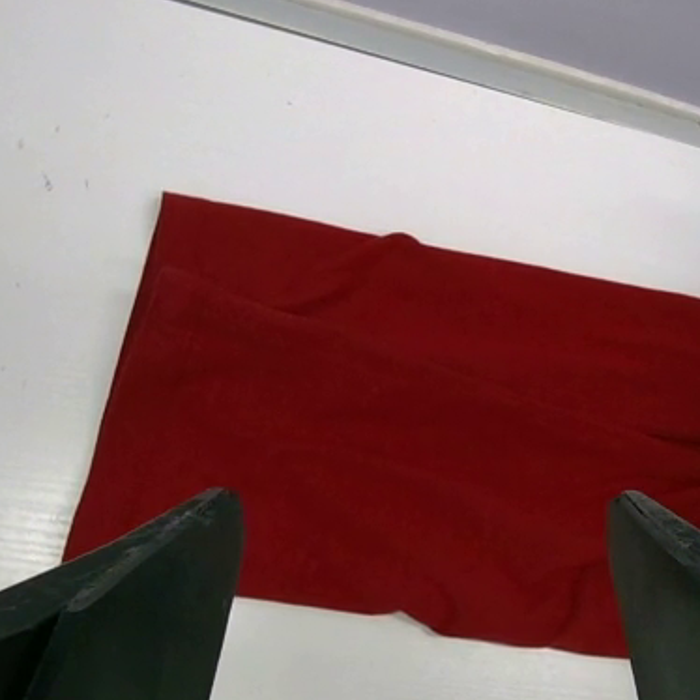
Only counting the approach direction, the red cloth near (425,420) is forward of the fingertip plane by 178 mm.
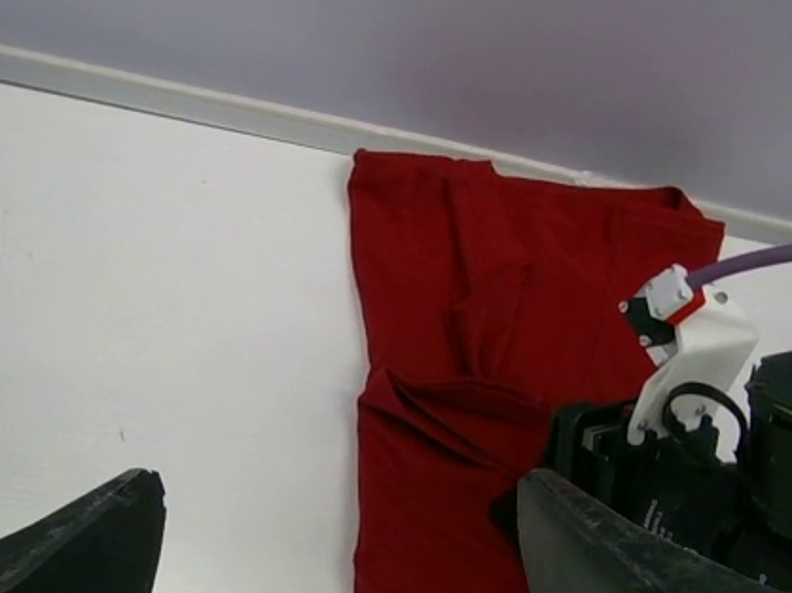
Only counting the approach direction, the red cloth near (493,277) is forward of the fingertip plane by 310 mm.
